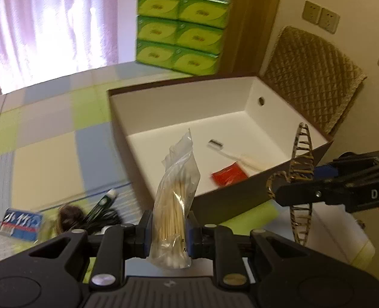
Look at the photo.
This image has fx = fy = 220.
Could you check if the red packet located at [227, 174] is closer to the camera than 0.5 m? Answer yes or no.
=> yes
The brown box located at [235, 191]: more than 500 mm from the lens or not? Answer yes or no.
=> no
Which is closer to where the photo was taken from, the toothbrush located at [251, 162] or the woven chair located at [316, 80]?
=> toothbrush
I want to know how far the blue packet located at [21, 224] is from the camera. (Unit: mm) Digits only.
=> 254
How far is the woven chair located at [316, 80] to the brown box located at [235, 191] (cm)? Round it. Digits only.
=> 75
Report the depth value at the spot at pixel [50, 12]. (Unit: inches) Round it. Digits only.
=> 38
